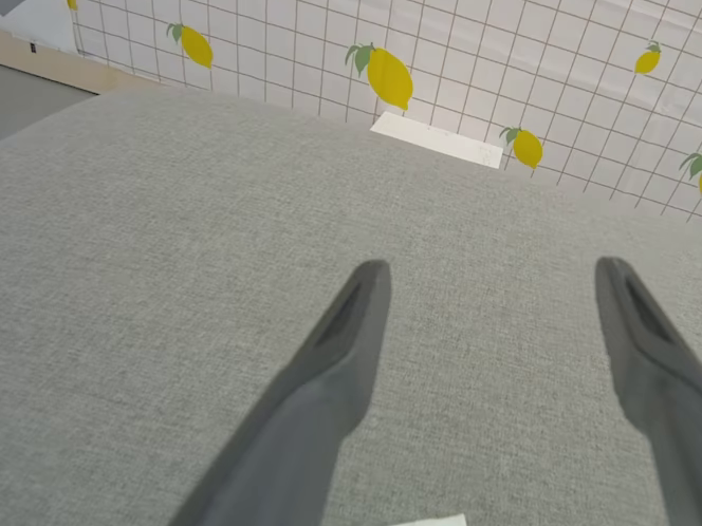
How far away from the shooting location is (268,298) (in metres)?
0.248

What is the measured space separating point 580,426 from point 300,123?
294 millimetres

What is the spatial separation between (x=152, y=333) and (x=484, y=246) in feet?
0.552

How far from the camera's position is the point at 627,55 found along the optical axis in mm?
701

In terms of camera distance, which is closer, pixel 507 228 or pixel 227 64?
pixel 507 228

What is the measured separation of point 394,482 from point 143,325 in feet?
0.398

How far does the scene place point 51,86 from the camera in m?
1.125

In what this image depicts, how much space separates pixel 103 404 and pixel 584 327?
205 mm

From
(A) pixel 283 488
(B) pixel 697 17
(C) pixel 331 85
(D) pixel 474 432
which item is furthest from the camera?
(C) pixel 331 85

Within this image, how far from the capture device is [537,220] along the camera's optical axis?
0.320 meters

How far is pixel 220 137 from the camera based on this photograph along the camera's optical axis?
0.360 meters

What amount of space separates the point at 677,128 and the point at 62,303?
837mm

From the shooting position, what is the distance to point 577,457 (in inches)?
7.51

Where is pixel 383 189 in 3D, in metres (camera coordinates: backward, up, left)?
(-0.328, 0.047, -0.021)

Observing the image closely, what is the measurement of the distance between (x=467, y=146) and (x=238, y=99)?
513 millimetres

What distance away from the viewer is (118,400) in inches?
8.21

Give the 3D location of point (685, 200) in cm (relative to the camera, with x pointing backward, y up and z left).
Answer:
(-79.9, 11.0, -57.9)

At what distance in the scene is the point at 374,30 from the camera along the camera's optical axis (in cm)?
82.2

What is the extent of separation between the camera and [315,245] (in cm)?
27.8

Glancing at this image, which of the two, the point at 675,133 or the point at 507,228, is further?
the point at 675,133

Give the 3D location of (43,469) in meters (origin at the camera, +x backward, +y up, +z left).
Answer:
(-0.189, -0.066, 0.096)

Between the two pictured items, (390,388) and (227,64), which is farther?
(227,64)

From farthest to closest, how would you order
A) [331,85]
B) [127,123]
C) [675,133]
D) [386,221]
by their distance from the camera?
1. [331,85]
2. [675,133]
3. [127,123]
4. [386,221]
